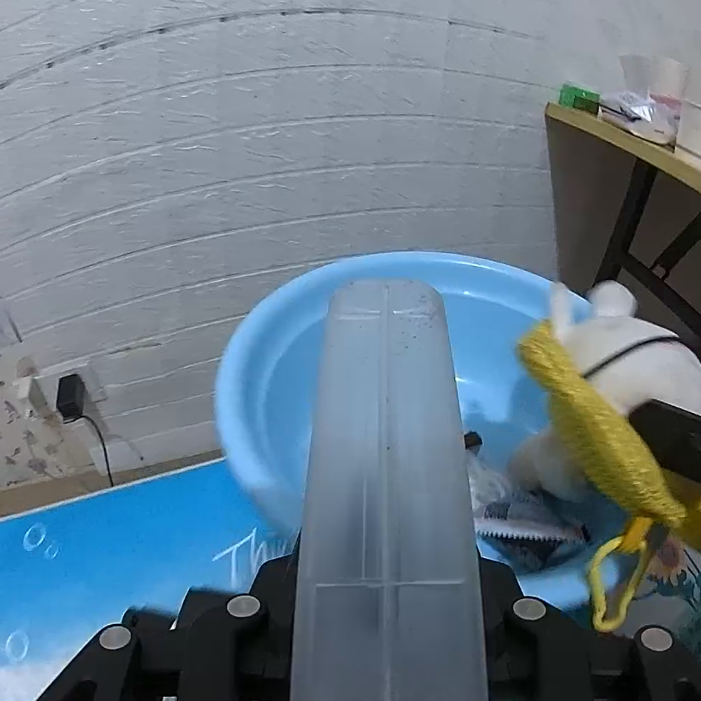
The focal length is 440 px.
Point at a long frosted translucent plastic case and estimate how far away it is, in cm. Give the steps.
Position in the image: (386, 505)
Edges: (302, 518), (472, 518)
Apparent span = 472 - 302 = 170 px
True span ≈ 3.1 cm
Depth = focal length * true span / apparent span = 440 * 3.1 / 170 = 8.0 cm
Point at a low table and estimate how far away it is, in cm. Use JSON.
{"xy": [47, 575], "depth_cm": 20.6}
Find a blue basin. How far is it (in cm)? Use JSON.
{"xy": [267, 392], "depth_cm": 22.9}
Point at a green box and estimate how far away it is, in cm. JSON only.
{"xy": [582, 97], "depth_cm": 48.8}
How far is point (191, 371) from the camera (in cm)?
70.3
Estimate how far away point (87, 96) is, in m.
0.329
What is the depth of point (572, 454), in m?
0.140
